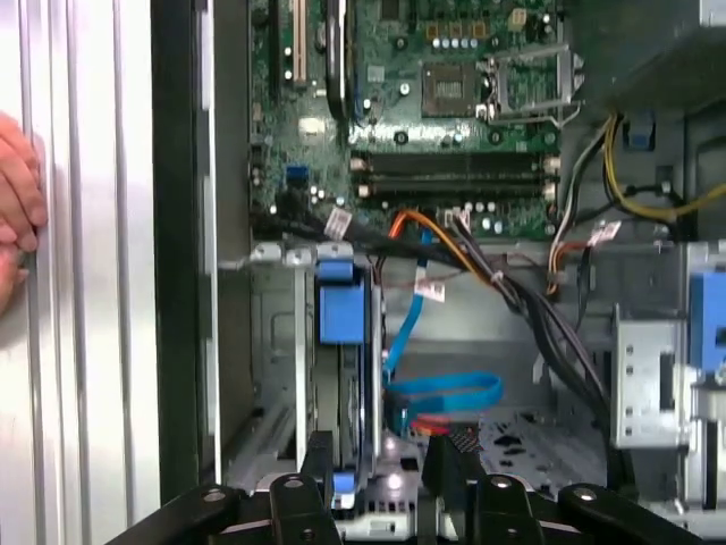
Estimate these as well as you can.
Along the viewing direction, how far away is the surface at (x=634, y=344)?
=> Around 215 millimetres.
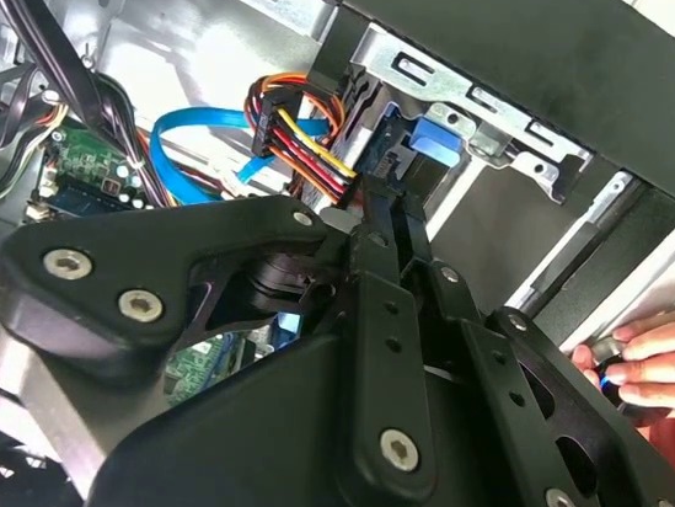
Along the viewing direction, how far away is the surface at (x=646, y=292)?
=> Around 391 millimetres.
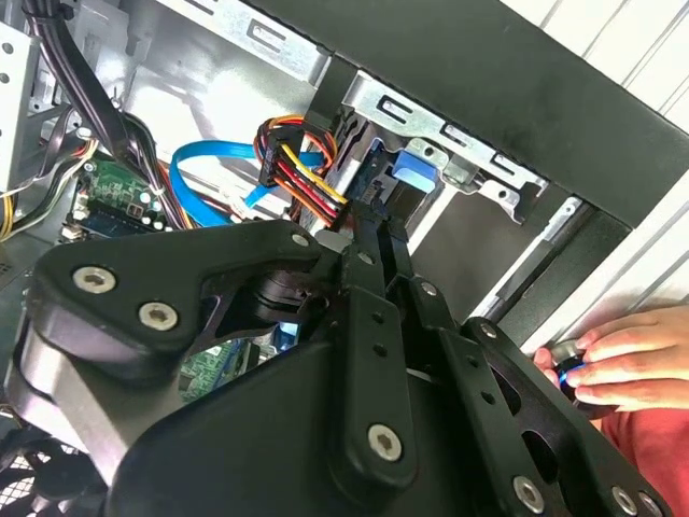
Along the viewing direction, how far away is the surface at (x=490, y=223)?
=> Around 239 millimetres.
